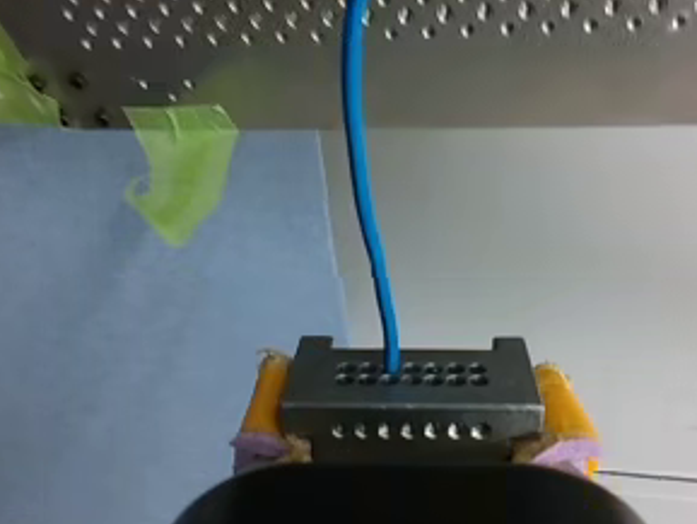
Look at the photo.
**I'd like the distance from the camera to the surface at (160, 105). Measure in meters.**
0.46m.

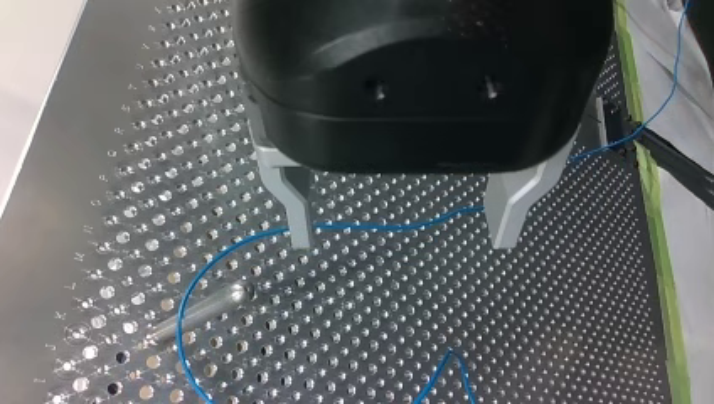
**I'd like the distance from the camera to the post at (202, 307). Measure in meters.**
0.27m.

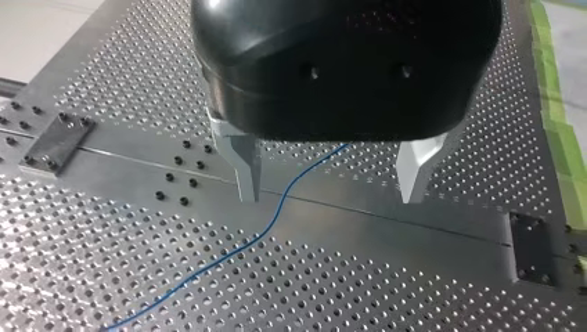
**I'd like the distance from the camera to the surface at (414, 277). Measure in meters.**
0.50m.

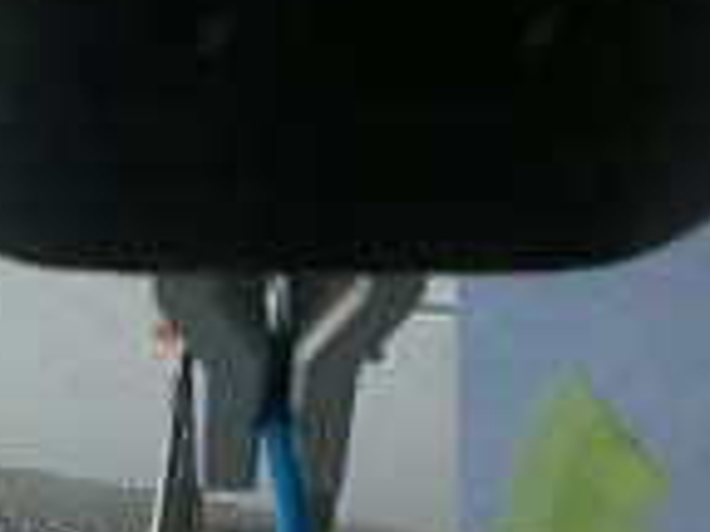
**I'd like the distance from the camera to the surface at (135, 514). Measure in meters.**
0.64m.

